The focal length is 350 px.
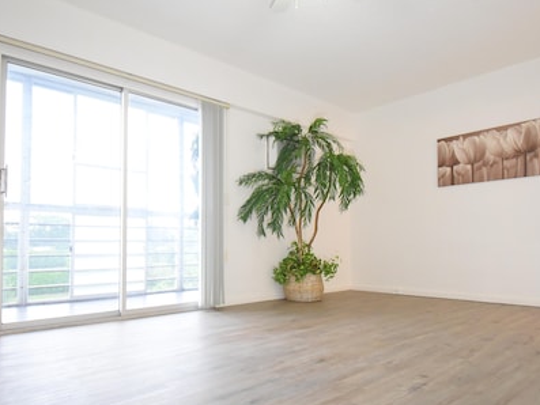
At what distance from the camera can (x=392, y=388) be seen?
1665 mm

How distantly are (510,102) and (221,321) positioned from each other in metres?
4.22

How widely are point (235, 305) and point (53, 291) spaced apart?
2.44m

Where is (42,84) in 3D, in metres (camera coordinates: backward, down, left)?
(-4.66, -1.45, 2.86)

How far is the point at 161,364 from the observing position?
204 cm

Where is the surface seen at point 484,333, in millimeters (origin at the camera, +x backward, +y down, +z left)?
(-2704, 1047, -1701)

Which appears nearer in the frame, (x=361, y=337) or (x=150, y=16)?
(x=361, y=337)

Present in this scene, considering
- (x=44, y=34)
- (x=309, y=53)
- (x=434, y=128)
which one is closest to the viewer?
(x=44, y=34)

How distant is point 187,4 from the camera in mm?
3315

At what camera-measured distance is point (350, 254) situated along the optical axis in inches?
227

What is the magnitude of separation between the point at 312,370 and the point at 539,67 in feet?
14.4

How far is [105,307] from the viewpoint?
3.84 meters

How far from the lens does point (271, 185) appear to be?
4.36 m

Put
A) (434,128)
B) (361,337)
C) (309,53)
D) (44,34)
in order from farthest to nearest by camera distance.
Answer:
(434,128)
(309,53)
(44,34)
(361,337)

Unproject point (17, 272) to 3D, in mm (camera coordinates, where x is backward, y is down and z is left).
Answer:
(-4340, 882, 3113)

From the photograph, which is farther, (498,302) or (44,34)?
(498,302)

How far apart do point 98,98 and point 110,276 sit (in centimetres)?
242

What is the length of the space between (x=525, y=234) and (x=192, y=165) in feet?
13.7

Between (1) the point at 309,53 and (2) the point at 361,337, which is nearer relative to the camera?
(2) the point at 361,337

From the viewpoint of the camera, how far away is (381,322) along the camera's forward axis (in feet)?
10.2

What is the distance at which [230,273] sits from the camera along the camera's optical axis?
4250 millimetres

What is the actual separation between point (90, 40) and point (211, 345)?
292 centimetres

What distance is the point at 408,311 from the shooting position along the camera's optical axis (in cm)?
364
